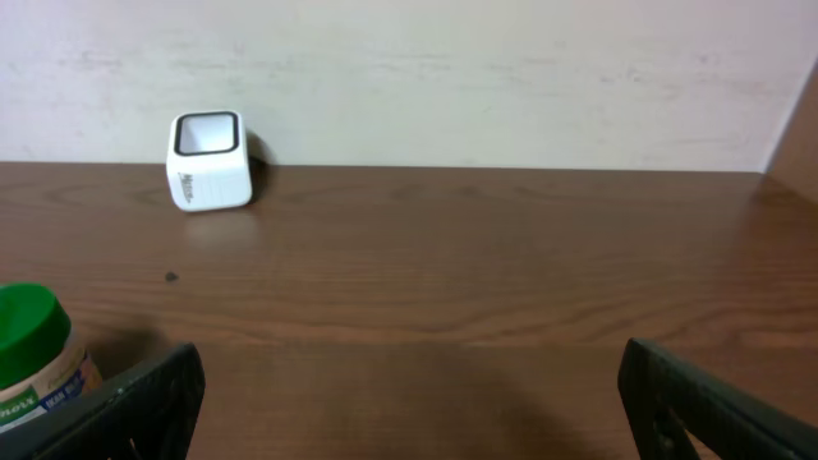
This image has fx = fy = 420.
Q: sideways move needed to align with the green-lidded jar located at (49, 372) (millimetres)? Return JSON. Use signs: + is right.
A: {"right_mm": -183}
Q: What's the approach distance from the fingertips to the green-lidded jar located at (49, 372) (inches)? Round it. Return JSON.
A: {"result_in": 3}
